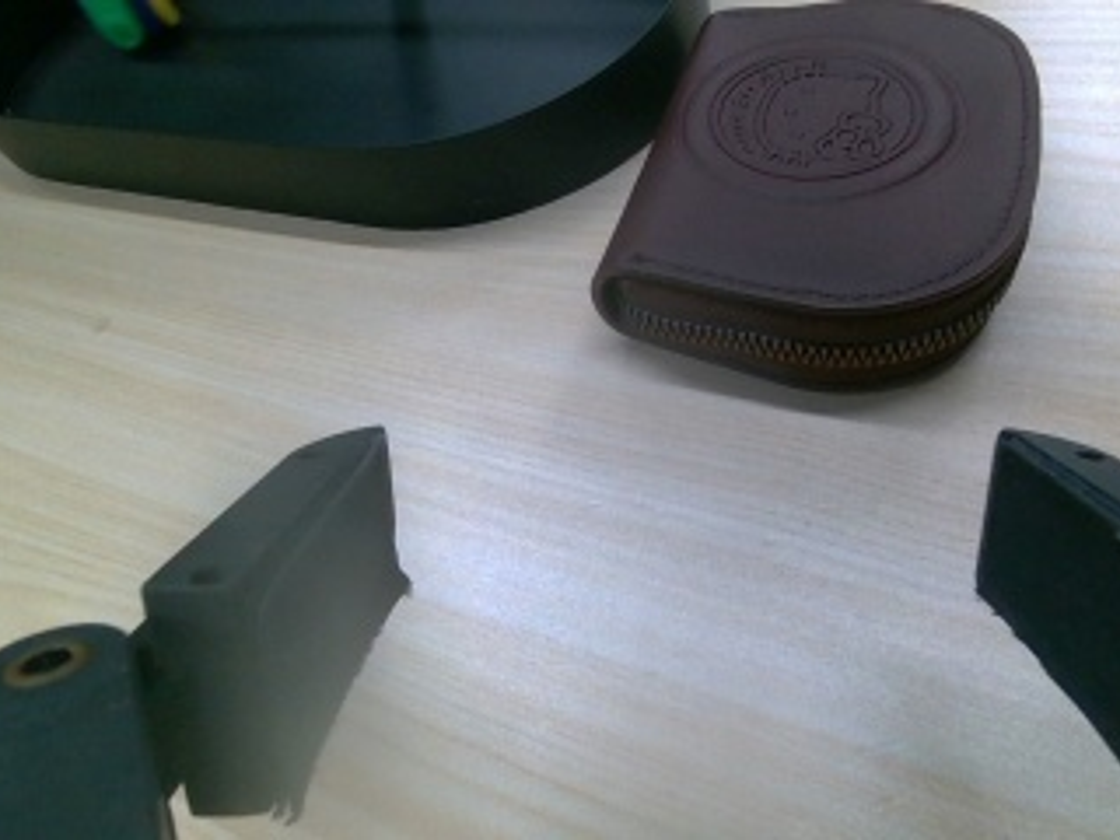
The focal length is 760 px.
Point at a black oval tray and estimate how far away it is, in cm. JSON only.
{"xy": [369, 113], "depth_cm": 25.1}
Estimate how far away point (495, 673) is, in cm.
14.7
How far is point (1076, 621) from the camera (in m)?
0.08
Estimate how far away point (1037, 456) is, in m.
0.09
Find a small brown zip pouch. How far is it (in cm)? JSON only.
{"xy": [817, 243], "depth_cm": 15.3}
